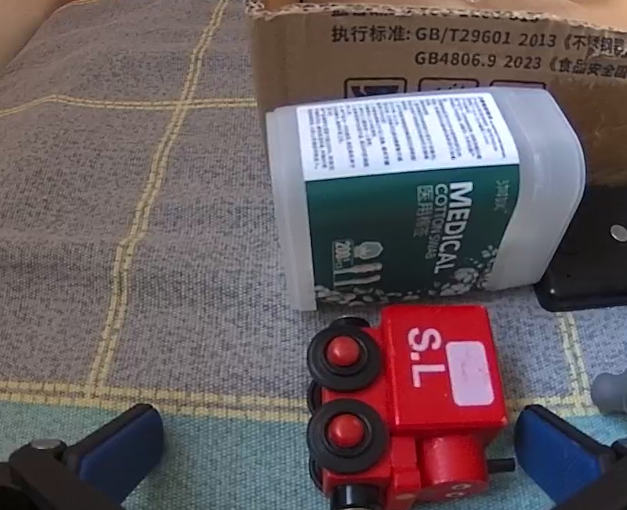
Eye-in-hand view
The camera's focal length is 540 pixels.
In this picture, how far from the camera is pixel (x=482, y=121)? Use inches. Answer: About 5.3 in
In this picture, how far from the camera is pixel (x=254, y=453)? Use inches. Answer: About 5.7 in
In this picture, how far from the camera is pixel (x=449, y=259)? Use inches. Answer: About 5.9 in
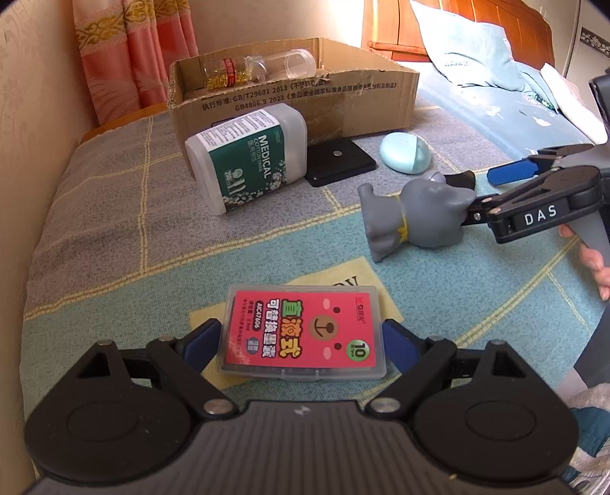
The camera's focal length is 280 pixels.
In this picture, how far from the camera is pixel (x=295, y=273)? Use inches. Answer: About 7.1 in
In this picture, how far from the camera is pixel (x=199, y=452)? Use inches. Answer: About 1.7 in
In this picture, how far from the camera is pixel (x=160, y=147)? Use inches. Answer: About 11.0 in
